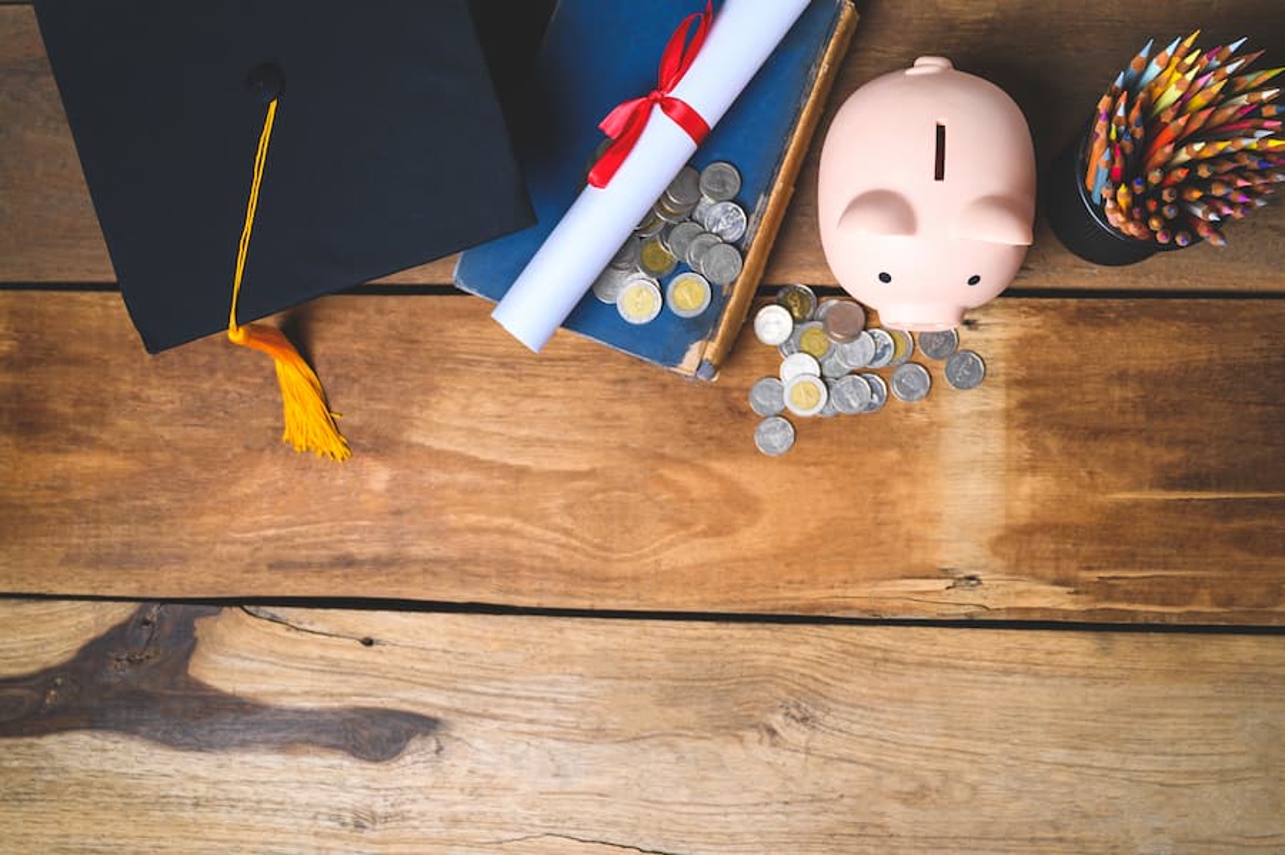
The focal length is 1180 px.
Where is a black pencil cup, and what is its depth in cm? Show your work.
Location: (1087, 214)
Edge pixels: (1051, 166), (1122, 263)
Size in pixels = √((1122 - 1051)² + (263 - 166)²) = 120 px
Real size ≈ 6.9 cm
Depth = focal length × real size / size in pixels = 1180 × 6.9 / 120 = 67.8 cm
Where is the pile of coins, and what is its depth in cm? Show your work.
Location: (841, 363)
Edge pixels: (753, 386), (975, 354)
Size in pixels = √((975 - 753)² + (386 - 354)²) = 224 px
Real size ≈ 13.9 cm
Depth = focal length × real size / size in pixels = 1180 × 13.9 / 224 = 73.2 cm
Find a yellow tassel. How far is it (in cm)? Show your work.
Location: (279, 347)
Edge pixels: (270, 104), (319, 456)
Size in pixels = √((319 - 270)² + (456 - 104)²) = 355 px
Real size ≈ 22.3 cm
Depth = focal length × real size / size in pixels = 1180 × 22.3 / 355 = 74.1 cm
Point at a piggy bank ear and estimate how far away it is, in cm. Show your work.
Location: (878, 214)
Edge pixels: (841, 214), (914, 214)
Size in pixels = 914 - 841 = 73 px
Real size ≈ 3.8 cm
Depth = focal length × real size / size in pixels = 1180 × 3.8 / 73 = 61.4 cm
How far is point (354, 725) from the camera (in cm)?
75.9
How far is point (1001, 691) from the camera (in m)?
0.73
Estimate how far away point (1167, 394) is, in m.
0.73
